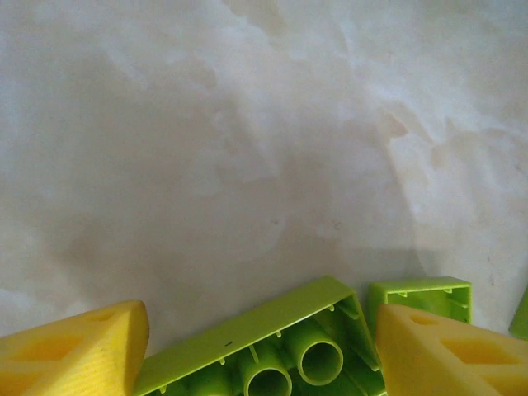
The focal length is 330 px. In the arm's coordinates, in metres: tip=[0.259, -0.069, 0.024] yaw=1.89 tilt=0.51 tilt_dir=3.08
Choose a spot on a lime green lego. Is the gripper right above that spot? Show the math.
Lime green lego: at (303, 344)
Spot straight below the gripper: (261, 319)
Error right in the image ≈ 0.012 m
Error up in the image ≈ -0.006 m
Image right, in the arm's axes = (cos(yaw), sin(yaw)) = (cos(1.89), sin(1.89)) = (-0.314, 0.949)
Image up, in the arm's axes = (-sin(yaw), cos(yaw)) = (-0.949, -0.314)
Move = error right * image right + error up * image up = 0.012 * (-0.314, 0.949) + (-0.006) * (-0.949, -0.314) = (0.002, 0.013) m
Target = tip + move = (0.259, -0.069) + (0.002, 0.013) = (0.261, -0.056) m
Length of the move = sqrt(0.002^2 + 0.013^2) = 0.013 m
Lined up (within 0.02 m)? 0.013 < 0.02, so yes
